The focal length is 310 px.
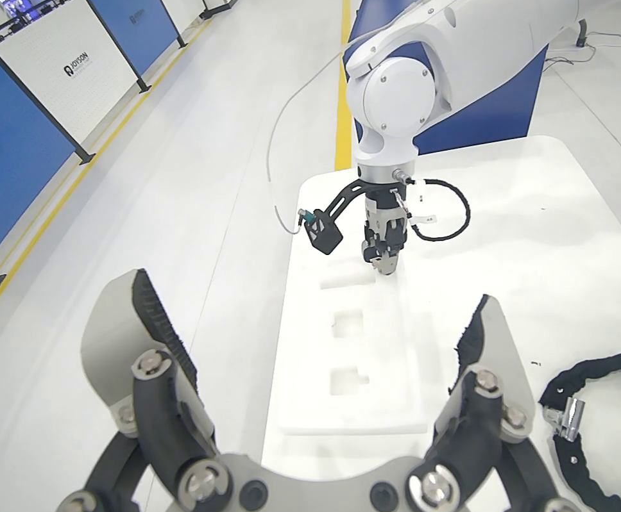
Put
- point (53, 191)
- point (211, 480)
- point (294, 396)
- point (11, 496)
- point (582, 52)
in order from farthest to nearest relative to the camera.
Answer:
point (53, 191), point (582, 52), point (11, 496), point (294, 396), point (211, 480)

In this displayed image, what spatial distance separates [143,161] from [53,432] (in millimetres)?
2104

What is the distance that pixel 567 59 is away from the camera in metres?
1.91

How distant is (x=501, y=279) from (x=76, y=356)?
183.2 cm

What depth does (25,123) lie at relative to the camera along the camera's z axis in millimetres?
2522

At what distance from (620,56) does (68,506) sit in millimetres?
2963

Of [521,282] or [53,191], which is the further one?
[53,191]

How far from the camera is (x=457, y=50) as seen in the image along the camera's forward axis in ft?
0.99

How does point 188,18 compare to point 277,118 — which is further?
point 188,18

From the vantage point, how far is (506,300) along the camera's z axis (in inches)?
18.12

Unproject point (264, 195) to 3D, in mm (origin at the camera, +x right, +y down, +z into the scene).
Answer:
(-269, -356, 1847)

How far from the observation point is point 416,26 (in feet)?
0.98

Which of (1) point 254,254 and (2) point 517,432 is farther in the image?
(1) point 254,254

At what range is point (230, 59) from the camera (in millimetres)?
3647

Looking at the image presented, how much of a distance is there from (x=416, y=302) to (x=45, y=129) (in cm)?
351.3

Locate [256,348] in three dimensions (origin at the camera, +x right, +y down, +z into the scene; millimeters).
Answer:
(-219, 374, 1219)

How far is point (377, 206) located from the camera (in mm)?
417

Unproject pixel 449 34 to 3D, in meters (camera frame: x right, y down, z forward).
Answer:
(0.133, -0.213, 0.296)

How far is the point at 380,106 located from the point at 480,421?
1.070 ft

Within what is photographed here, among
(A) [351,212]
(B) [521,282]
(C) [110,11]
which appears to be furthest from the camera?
(C) [110,11]

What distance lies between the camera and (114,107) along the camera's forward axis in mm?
3705

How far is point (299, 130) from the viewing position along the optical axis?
2.22 m

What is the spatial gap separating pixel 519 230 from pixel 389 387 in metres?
0.38
